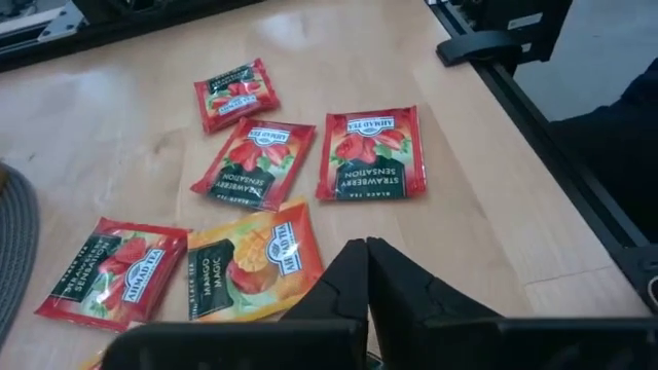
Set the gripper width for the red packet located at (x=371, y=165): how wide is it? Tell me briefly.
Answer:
6.4 centimetres or so.
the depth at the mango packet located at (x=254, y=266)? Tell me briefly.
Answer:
Maybe 18.5 centimetres.
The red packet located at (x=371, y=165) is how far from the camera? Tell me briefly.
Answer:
Looks like 20.8 centimetres.
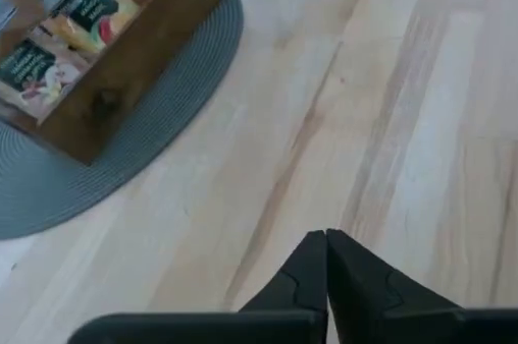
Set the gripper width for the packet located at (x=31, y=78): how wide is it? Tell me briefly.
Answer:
4.8 centimetres or so.
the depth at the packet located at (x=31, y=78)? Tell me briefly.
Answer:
Maybe 26.2 centimetres.
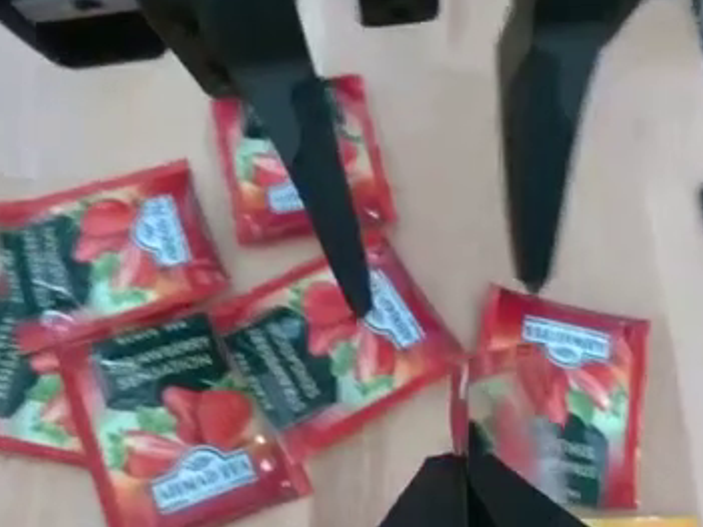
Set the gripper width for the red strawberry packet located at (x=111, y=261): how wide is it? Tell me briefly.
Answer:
7.3 centimetres or so.
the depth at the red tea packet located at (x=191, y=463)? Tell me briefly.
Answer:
Maybe 21.4 centimetres.
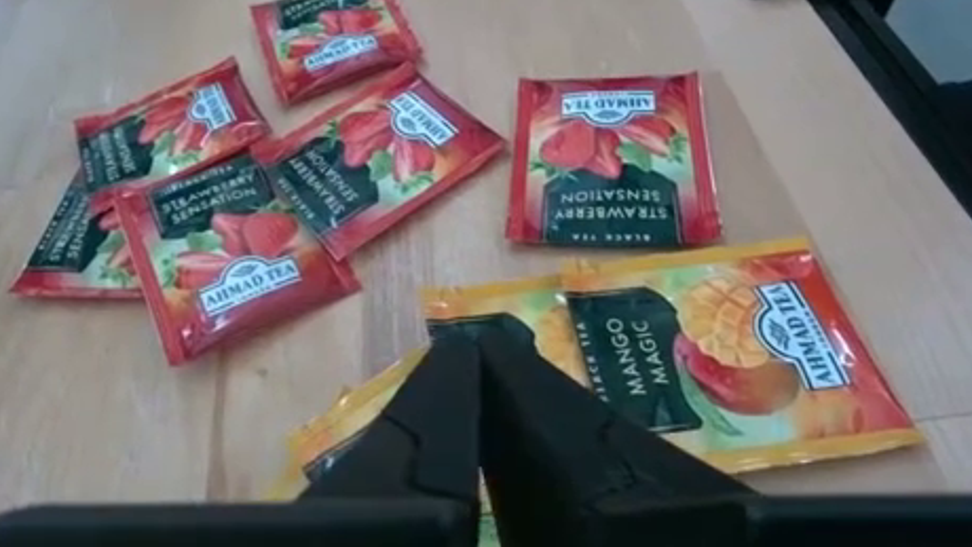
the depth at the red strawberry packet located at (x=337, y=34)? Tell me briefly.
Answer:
Maybe 29.8 centimetres.
